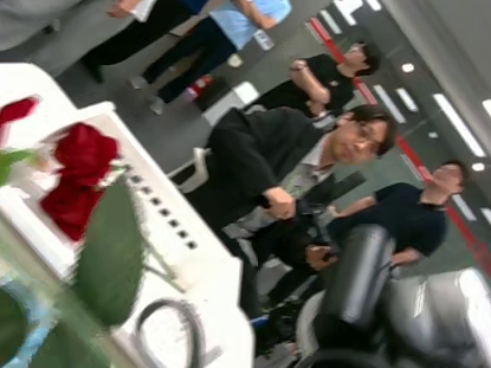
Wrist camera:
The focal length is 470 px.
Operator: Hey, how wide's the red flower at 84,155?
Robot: Approx. 7.6 cm
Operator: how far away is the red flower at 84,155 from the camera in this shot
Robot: Approx. 60.3 cm
